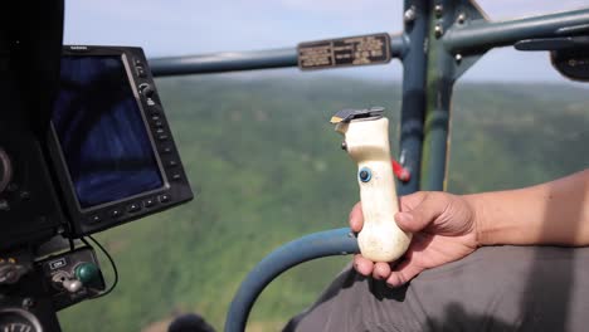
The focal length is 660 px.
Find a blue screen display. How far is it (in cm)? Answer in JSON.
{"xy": [102, 132], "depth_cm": 69.3}
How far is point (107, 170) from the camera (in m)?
0.686
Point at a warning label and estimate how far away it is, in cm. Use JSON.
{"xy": [345, 52], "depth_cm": 90.1}
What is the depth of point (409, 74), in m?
0.889
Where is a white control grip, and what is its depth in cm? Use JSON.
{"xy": [375, 189], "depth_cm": 56.1}
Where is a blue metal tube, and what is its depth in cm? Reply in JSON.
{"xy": [241, 60], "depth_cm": 98.2}
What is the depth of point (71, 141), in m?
0.658
